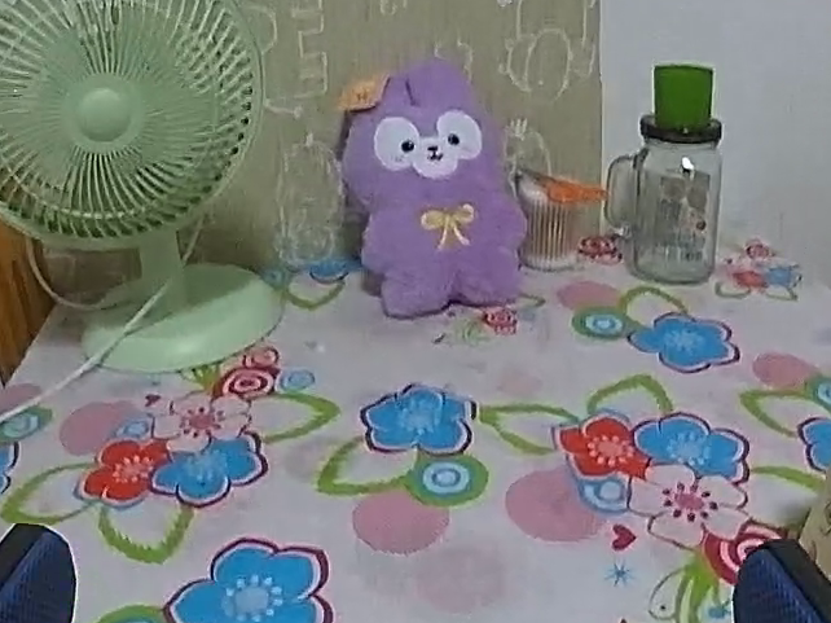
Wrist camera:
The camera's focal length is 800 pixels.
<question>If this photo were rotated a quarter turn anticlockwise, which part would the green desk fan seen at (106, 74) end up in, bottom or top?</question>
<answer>bottom</answer>
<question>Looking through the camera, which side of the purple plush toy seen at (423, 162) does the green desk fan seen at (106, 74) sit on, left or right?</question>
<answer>left</answer>
